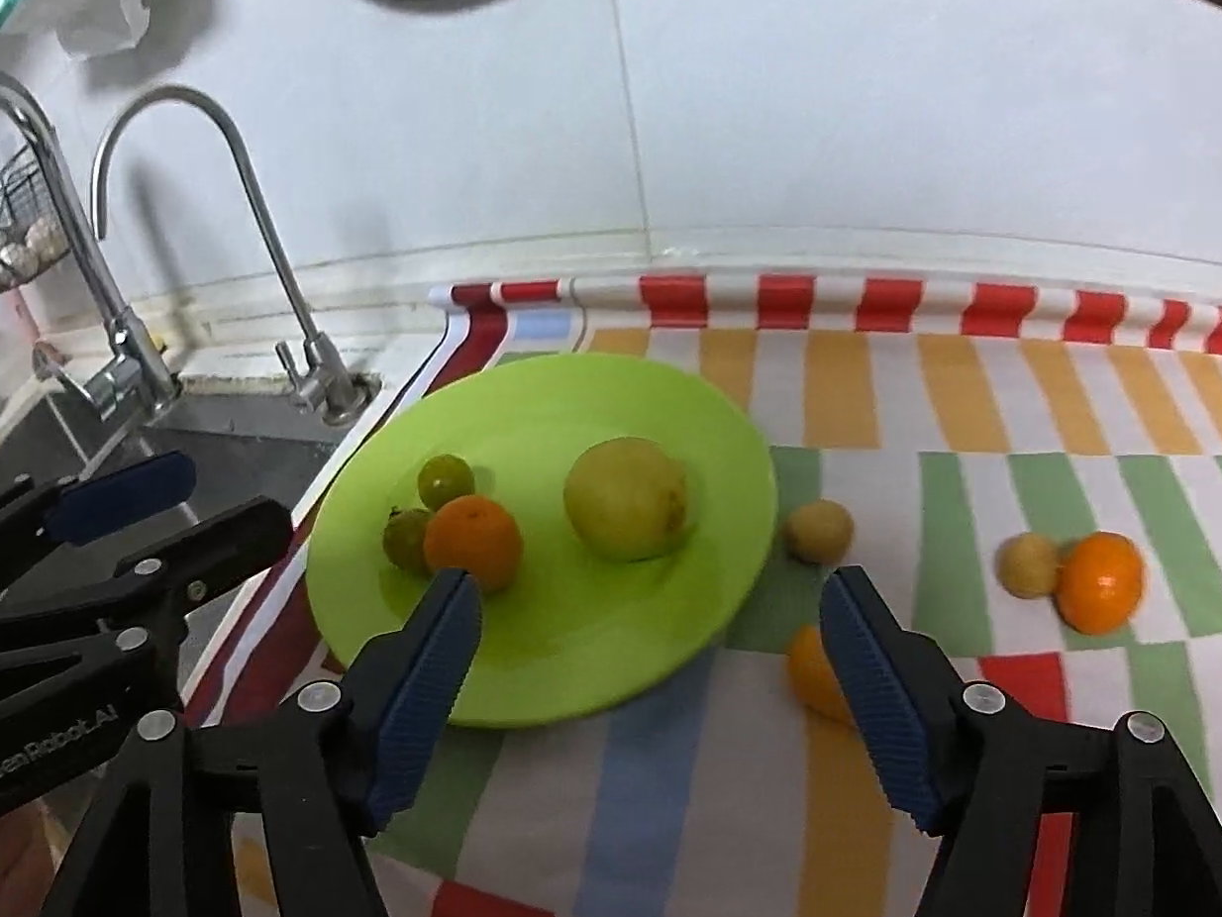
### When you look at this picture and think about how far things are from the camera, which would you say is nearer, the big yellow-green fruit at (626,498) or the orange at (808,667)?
the orange

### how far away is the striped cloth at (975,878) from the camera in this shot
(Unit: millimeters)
43mm

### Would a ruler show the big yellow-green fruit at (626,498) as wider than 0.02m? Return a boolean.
true

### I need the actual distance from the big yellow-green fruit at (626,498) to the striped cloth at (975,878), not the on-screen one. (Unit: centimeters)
19.4cm

